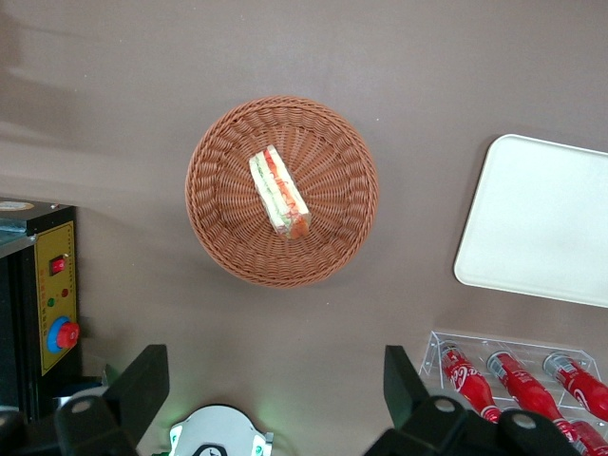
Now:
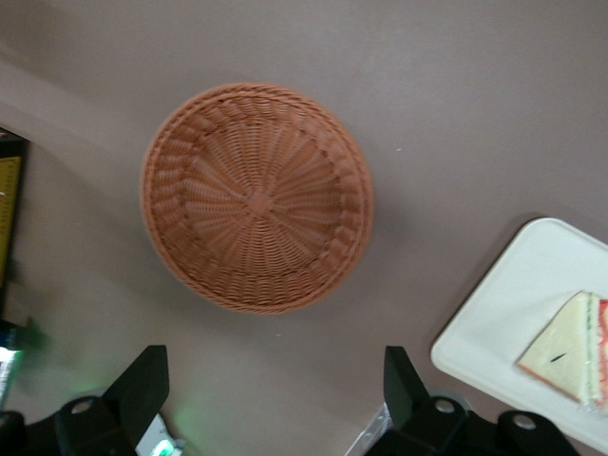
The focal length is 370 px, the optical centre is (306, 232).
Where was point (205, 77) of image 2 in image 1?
[212, 109]
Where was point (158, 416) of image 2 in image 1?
[244, 416]
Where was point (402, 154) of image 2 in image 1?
[381, 122]
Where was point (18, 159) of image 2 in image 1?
[72, 223]
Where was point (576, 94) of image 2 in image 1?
[491, 39]
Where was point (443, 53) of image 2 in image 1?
[387, 38]
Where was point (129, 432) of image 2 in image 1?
on the gripper
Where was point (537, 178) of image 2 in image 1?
[486, 108]
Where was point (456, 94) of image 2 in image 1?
[407, 65]
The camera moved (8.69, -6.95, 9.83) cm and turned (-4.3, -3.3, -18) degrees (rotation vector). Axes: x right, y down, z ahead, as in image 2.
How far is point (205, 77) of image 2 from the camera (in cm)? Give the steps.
In image 1: (212, 109)
Lens distortion: small
Corrected for the turn = (212, 109) rotated by (4.3, 3.3, 18) degrees = (279, 59)
Shift in x = 279 - 205 = 74 px
Pixels from centre = 279 - 306 = -27 px
Depth = (focal length * move right - pixels from centre * move ahead) / shift = (370 * 8.69 - (-27) * 9.83) / 74 = (3215.3 - (-265.41)) / 74 = 3480.71 / 74 = 47.0 cm
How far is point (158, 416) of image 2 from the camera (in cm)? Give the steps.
In image 1: (244, 416)
Lens distortion: small
Corrected for the turn = (244, 416) rotated by (4.3, 3.3, 18) degrees = (220, 358)
Shift in x = 220 - 158 = 62 px
Pixels from centre = 220 - 306 = -86 px
Depth = (focal length * move right - pixels from centre * move ahead) / shift = (370 * 8.69 - (-86) * 9.83) / 62 = (3215.3 - (-845.38)) / 62 = 4060.68 / 62 = 65.5 cm
